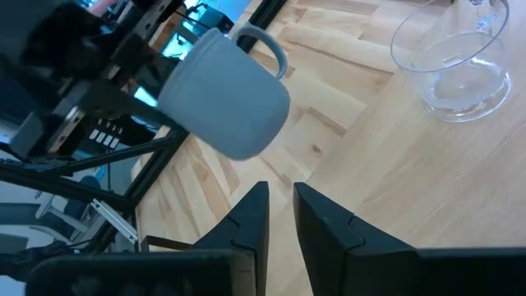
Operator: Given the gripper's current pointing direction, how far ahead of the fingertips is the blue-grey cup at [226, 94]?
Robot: 108 millimeters.
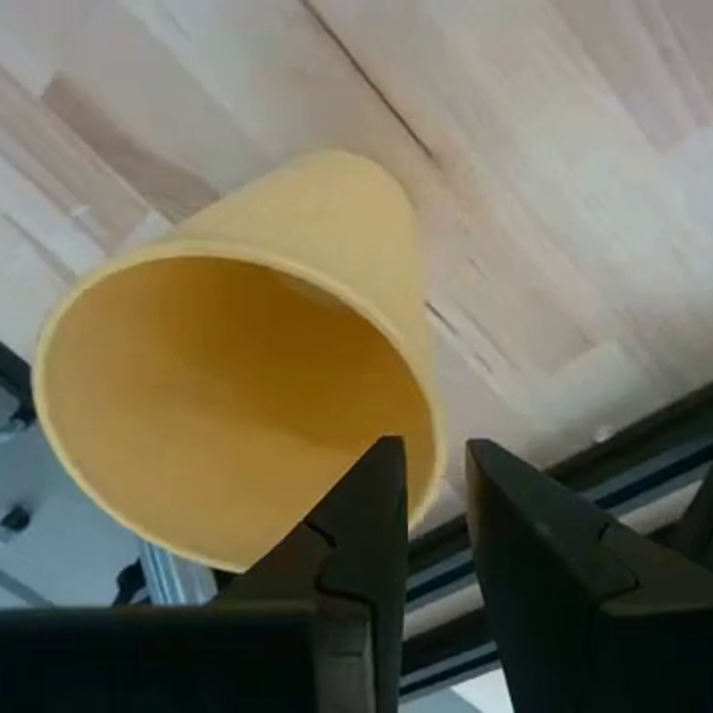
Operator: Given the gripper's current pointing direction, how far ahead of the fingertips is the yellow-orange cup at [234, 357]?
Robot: 73 millimeters.
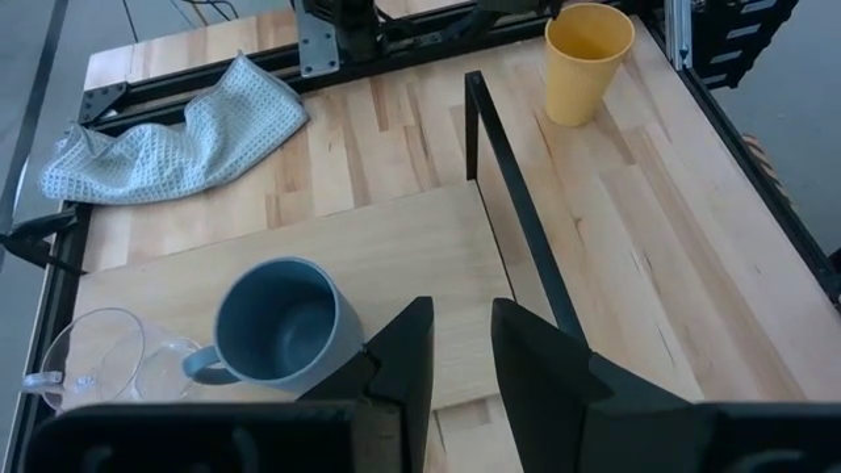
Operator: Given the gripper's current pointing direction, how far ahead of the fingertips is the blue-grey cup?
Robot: 209 millimeters.
